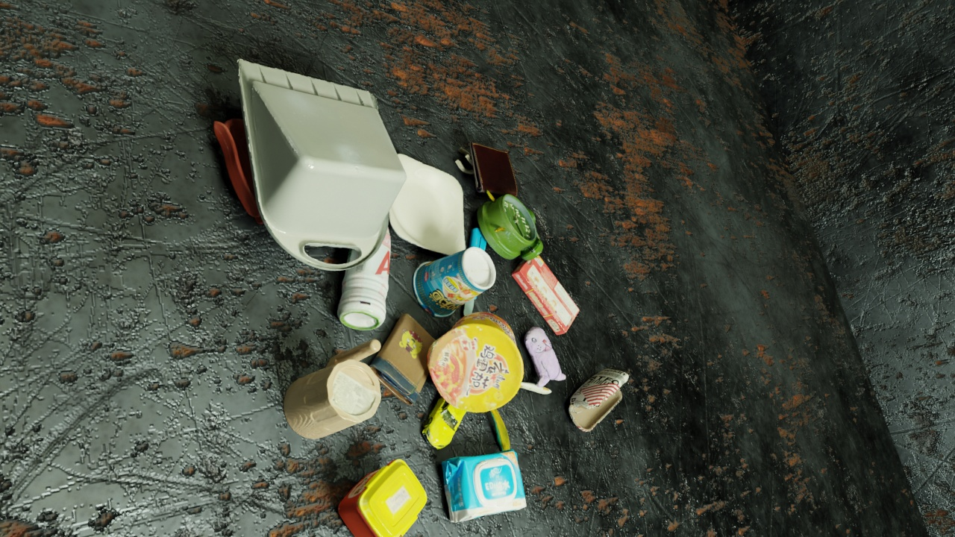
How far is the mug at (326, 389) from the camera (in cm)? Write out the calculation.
Opposite edges: (284, 415), (378, 377)
True size ≈ 13.0 cm
Size in the image = √((378 − 284)² + (415 − 377)²) = 101 px
Focal length ≈ 680 px
Depth = focal length × true size ÷ size in the image = 680 × 13.0 ÷ 101 = 87.5 cm
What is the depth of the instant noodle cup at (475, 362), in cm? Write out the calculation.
Opposite edges: (446, 332), (506, 404)
True size ≈ 14.2 cm
Size in the image = √((506 − 446)² + (404 − 332)²) = 94 px
Depth = focal length × true size ÷ size in the image = 680 × 14.2 ÷ 94 = 102.7 cm
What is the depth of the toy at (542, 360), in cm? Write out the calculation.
Opposite edges: (533, 326), (551, 380)
True size ≈ 10.1 cm
Size in the image = √((551 − 533)² + (380 − 326)²) = 57 px
Depth = focal length × true size ÷ size in the image = 680 × 10.1 ÷ 57 = 120.5 cm
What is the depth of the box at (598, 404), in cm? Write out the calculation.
Opposite edges: (574, 423), (625, 372)
True size ≈ 13.7 cm
Size in the image = √((625 − 574)² + (423 − 372)²) = 72 px
Depth = focal length × true size ÷ size in the image = 680 × 13.7 ÷ 72 = 129.4 cm
